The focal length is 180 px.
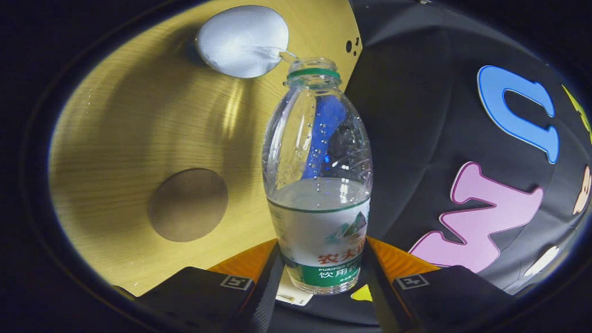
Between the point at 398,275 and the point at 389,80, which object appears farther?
the point at 389,80

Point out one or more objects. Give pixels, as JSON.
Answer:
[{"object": "clear glossy plastic water bottle", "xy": [318, 174]}, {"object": "pale wooden table", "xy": [142, 117]}, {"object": "white teacup", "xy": [242, 42]}]

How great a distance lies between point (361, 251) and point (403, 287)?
55mm

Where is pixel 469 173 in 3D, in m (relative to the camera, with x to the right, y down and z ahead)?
(0.401, 0.002, 0.249)

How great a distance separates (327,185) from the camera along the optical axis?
0.089 metres

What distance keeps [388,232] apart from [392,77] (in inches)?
21.05

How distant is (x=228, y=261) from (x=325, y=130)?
0.112 meters

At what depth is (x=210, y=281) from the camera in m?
0.062

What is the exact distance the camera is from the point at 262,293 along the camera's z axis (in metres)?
0.064

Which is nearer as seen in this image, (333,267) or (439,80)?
(333,267)

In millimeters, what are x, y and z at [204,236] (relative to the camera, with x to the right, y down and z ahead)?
(-114, 89, 169)

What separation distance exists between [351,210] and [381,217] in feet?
1.236

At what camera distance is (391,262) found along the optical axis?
0.274 ft

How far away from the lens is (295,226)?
95 millimetres

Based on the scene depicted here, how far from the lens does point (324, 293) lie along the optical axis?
102mm

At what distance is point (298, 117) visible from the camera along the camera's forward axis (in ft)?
0.296

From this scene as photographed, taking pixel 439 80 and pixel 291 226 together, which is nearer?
pixel 291 226

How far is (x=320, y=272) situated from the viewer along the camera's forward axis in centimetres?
9.7
